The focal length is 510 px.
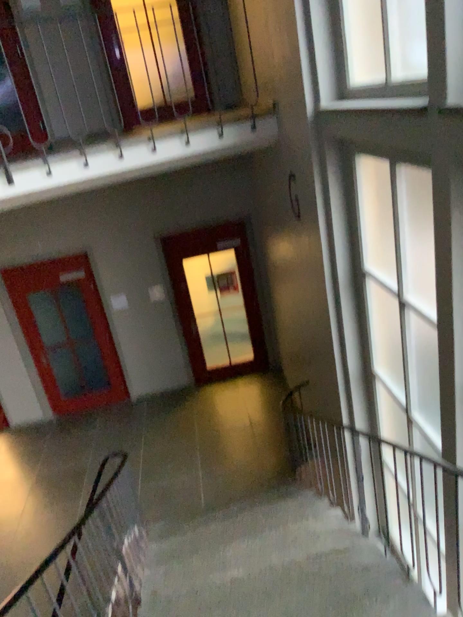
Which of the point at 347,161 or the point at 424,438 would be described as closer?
the point at 424,438

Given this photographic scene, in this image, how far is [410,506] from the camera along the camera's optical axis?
10.0 ft

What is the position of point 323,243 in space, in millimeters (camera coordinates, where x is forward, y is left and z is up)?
(3879, -701, 441)

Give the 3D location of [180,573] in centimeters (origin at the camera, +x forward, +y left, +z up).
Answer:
(351, 34, -186)

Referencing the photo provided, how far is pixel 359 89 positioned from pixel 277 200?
72.7 inches

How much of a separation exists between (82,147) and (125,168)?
370mm

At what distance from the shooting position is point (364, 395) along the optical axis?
4152 millimetres

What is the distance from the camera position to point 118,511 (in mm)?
3869

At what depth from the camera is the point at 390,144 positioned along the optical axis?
2.46 metres

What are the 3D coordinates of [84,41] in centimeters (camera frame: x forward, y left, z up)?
(377, 107, 192)

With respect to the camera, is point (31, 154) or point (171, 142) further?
point (171, 142)

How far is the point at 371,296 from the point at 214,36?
2.37 m

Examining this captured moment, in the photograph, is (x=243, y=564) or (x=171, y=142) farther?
(x=171, y=142)

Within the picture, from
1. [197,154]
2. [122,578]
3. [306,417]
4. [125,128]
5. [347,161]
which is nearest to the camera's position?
[122,578]

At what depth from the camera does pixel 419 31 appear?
2.35 metres

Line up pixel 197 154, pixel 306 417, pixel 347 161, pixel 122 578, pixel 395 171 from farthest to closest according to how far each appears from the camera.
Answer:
1. pixel 306 417
2. pixel 197 154
3. pixel 347 161
4. pixel 122 578
5. pixel 395 171

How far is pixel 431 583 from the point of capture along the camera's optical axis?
2.57 m

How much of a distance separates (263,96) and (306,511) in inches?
136

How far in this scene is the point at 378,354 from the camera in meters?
4.06

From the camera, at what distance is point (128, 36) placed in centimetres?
388

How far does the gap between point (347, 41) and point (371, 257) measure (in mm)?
1436

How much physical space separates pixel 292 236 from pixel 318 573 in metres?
2.67

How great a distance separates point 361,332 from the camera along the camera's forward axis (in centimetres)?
395
